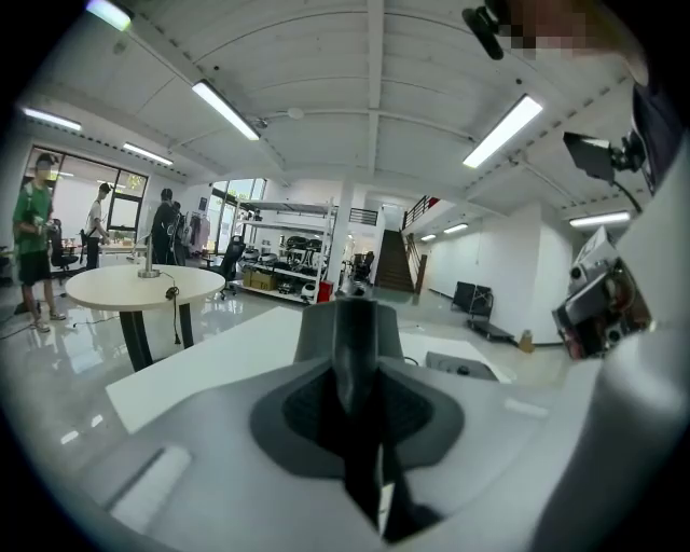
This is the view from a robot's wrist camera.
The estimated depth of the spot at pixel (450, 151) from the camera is 1836 mm.
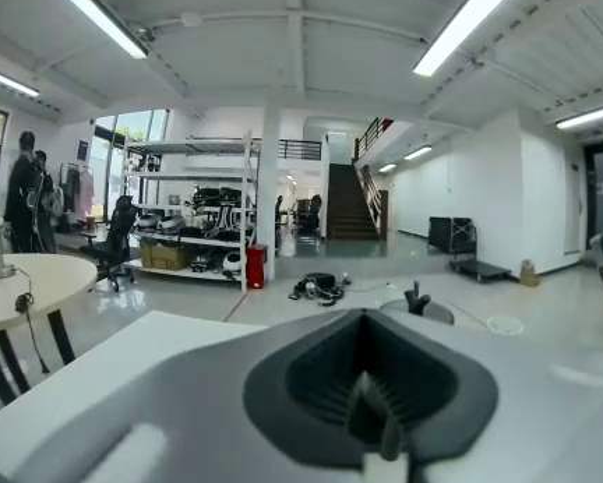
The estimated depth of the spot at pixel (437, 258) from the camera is 3099 mm.
